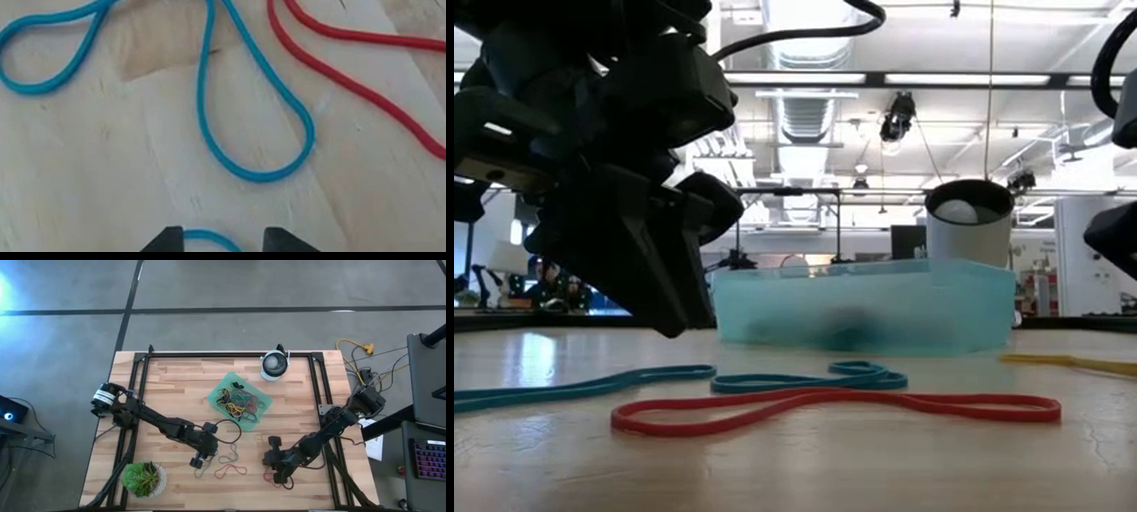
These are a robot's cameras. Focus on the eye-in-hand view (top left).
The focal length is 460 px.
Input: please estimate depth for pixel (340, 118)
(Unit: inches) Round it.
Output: approx. 6 in
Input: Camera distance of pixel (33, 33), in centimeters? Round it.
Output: approx. 15 cm
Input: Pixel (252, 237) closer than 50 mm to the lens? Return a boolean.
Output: false
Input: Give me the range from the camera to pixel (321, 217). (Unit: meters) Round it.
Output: approx. 0.13 m
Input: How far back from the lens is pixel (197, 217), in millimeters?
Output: approx. 130 mm
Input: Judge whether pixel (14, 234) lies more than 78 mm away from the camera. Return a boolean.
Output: true
